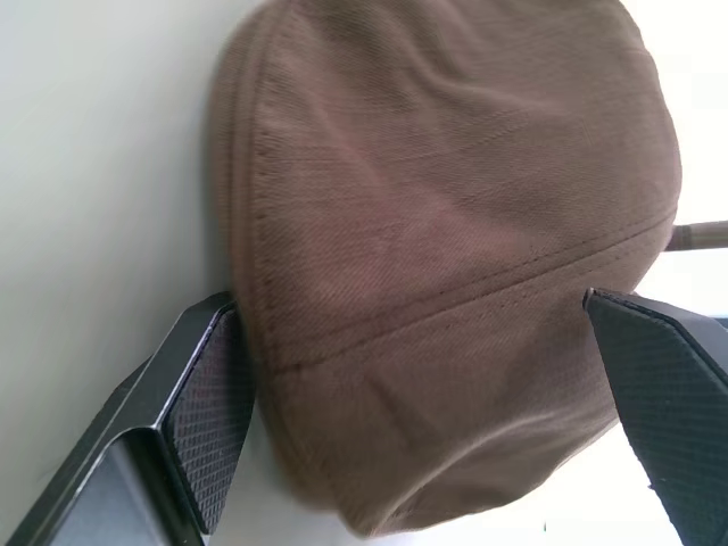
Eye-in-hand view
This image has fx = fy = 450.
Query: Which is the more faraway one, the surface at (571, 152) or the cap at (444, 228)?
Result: the surface at (571, 152)
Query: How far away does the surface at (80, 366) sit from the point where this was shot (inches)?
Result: approximately 3.1in
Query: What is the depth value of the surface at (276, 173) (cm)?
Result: approximately 7.8cm
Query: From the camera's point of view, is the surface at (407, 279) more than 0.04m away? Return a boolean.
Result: true
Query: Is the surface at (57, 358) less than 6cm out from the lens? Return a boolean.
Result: false
